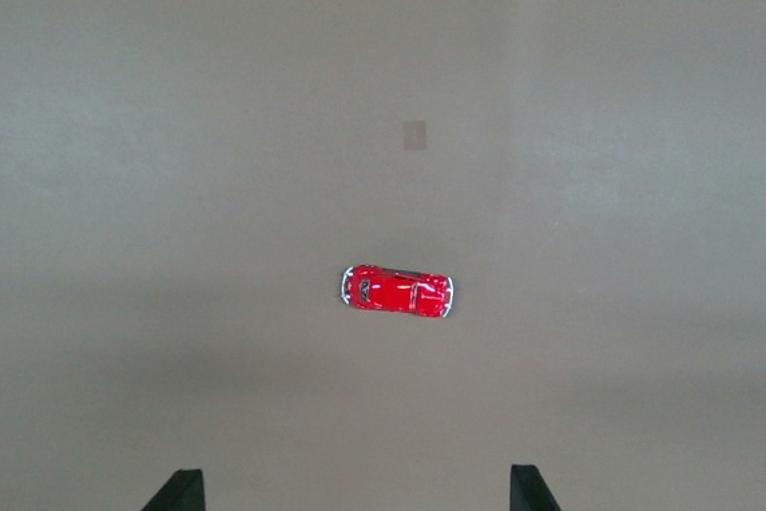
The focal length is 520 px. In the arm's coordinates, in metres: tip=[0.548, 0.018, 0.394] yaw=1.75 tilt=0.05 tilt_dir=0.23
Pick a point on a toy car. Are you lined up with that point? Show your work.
Toy car: pixel (369, 288)
Where the gripper would land: (382, 292)
Gap right in the image ≈ -0.014 m
Gap up in the image ≈ 0.003 m
Image right, in the arm's axes = (cos(yaw), sin(yaw)) = (cos(1.75), sin(1.75)) = (-0.178, 0.984)
Image up, in the arm's axes = (-sin(yaw), cos(yaw)) = (-0.984, -0.178)
Move = gap right * image right + gap up * image up = -0.014 * (-0.178, 0.984) + 0.003 * (-0.984, -0.178) = (0.000, -0.014) m
New position = tip + move = (0.548, 0.018) + (0.000, -0.014) = (0.548, 0.004) m
Length of the move = sqrt(0.000^2 + (-0.014)^2) = 0.014 m
Lined up (within 0.02 m)? 0.014 < 0.02, so yes
